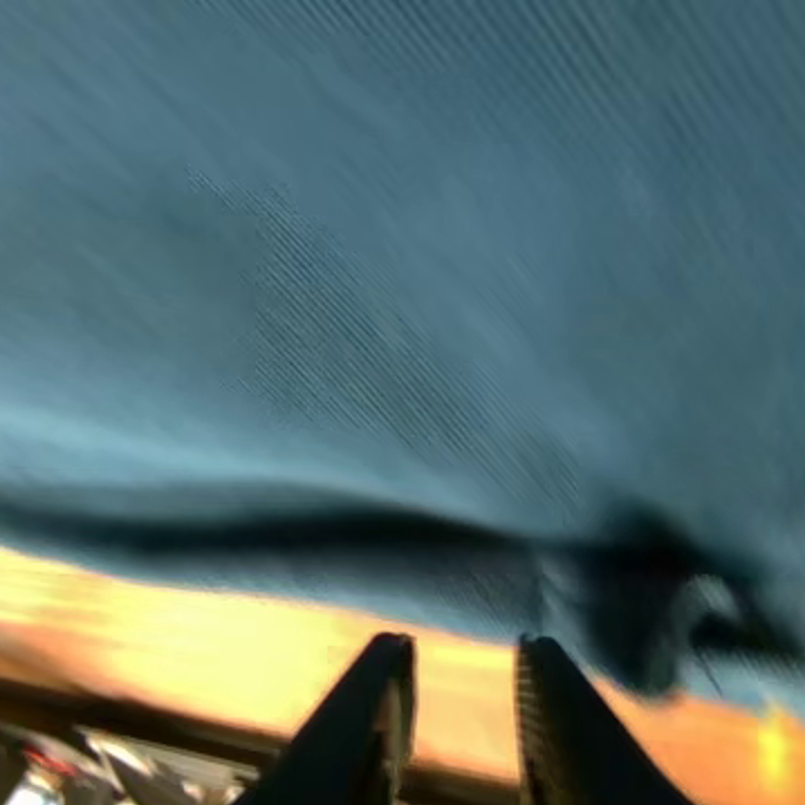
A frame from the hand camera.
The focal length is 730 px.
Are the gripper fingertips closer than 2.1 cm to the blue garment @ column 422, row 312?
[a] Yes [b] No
b
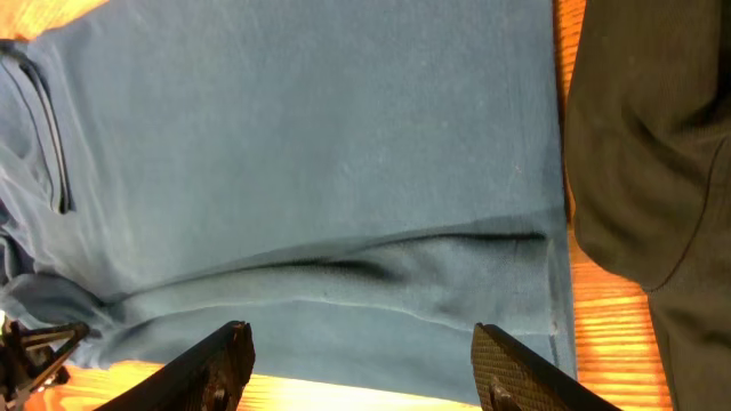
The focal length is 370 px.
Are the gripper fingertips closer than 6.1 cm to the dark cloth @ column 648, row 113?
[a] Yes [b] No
b
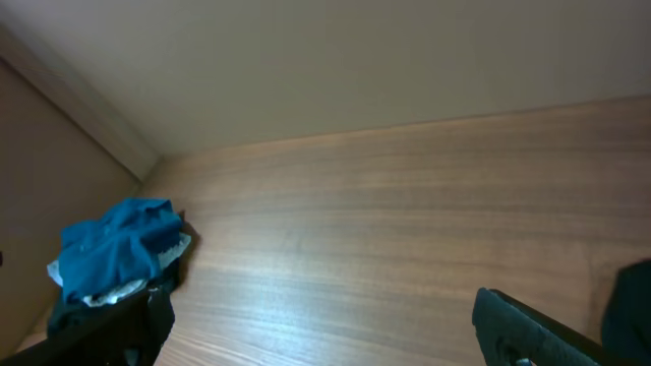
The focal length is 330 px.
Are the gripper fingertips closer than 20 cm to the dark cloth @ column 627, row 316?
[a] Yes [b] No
b
